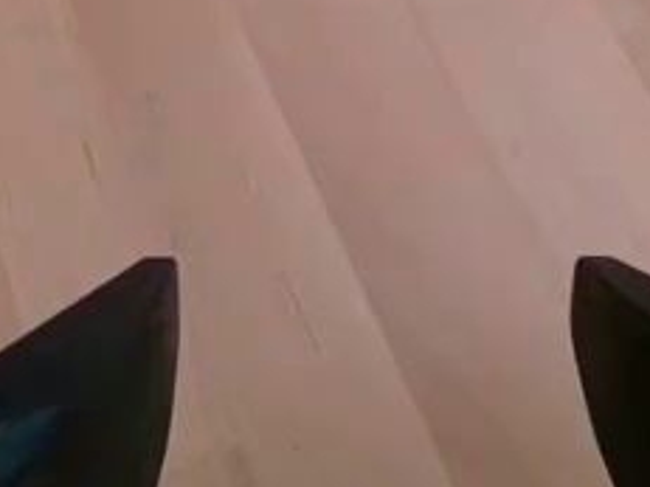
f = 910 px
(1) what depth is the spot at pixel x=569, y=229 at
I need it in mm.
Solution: 243 mm
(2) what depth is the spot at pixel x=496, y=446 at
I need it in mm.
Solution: 238 mm
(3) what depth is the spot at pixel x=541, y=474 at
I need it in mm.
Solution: 235 mm
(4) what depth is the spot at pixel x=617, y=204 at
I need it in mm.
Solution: 242 mm
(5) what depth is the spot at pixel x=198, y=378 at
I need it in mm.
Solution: 255 mm
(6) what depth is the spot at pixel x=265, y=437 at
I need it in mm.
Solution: 249 mm
